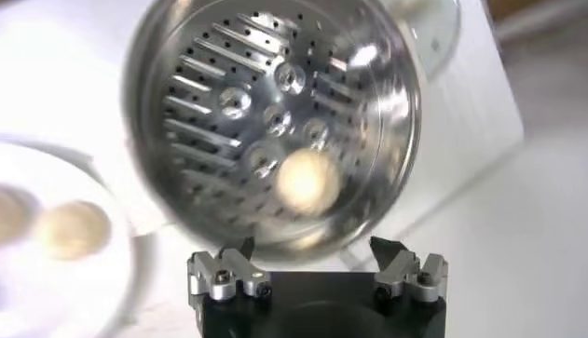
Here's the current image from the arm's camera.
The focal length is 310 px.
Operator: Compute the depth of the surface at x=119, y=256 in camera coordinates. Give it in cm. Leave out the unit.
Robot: 44.6
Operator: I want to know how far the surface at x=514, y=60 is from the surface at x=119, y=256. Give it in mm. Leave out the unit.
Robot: 1079
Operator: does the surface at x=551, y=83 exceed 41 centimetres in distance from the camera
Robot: Yes.
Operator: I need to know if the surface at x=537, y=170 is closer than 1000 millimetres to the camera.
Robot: Yes.
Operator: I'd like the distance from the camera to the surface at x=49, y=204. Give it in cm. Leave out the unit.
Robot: 42.3
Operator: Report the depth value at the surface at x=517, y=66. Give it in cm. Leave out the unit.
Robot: 82.1
